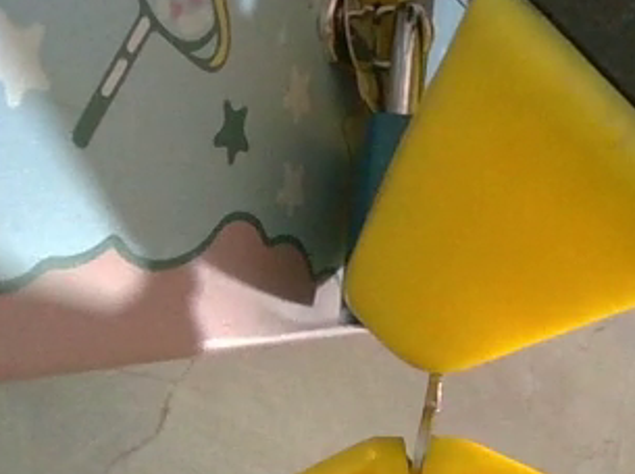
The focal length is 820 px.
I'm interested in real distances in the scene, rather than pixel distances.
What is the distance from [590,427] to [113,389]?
0.672 feet

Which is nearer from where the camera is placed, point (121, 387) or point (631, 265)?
point (631, 265)

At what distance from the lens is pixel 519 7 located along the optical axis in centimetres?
6.7

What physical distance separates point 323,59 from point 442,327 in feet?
0.115

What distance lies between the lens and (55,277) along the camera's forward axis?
0.069m

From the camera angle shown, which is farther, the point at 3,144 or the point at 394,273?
the point at 394,273

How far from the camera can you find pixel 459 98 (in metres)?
0.073

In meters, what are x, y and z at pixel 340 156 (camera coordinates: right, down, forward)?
(0.003, -0.010, 0.103)

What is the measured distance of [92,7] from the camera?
6.7cm

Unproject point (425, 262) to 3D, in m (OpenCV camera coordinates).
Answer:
(0.011, 0.003, 0.083)

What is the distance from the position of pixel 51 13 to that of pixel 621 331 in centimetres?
38.7

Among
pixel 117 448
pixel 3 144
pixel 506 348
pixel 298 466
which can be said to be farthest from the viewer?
pixel 298 466

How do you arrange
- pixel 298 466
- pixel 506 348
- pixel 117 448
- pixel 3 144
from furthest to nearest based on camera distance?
pixel 298 466
pixel 117 448
pixel 506 348
pixel 3 144

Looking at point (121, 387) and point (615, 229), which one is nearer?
point (615, 229)

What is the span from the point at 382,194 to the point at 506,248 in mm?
14

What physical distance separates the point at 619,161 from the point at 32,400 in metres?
0.172

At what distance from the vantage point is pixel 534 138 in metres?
0.071

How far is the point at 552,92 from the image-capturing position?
68 millimetres

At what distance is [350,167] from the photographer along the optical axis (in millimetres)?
105

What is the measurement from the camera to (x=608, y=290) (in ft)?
0.246

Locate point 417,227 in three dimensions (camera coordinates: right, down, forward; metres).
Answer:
(0.010, -0.001, 0.081)

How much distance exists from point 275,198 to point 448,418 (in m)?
0.212

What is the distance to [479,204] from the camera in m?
0.077
